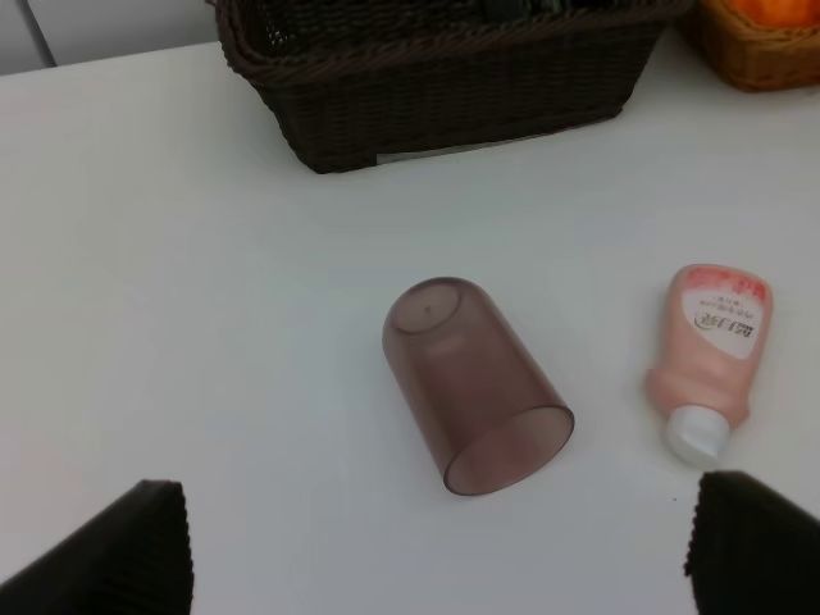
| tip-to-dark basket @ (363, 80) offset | left 3.2 centimetres, up 2.4 centimetres and forward 35.2 centimetres |
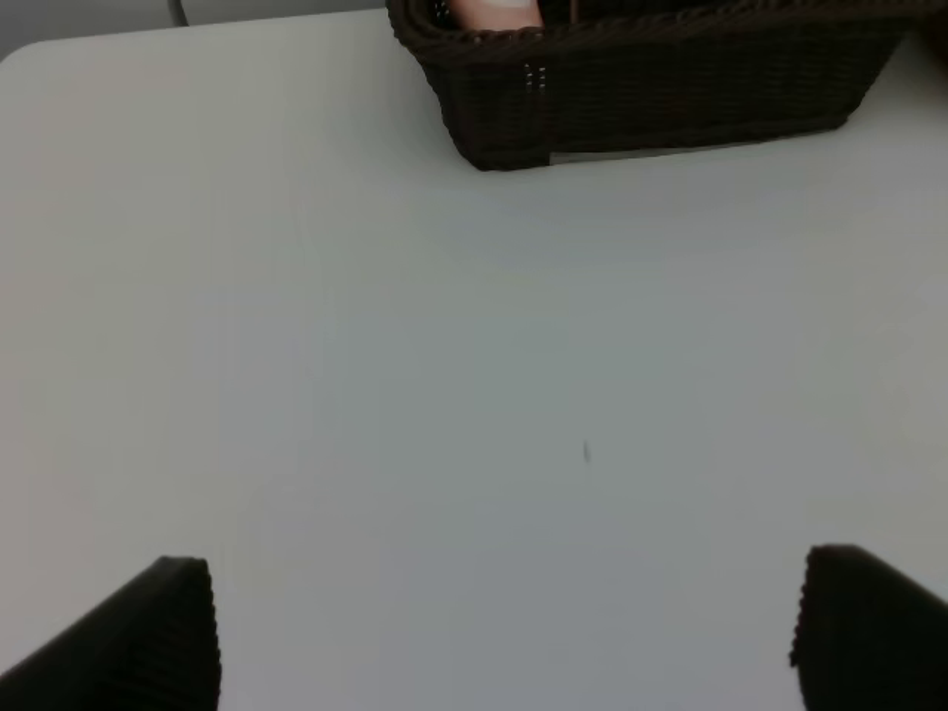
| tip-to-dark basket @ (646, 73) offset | right 8.0 centimetres, up 3.2 centimetres and forward 36.5 centimetres |
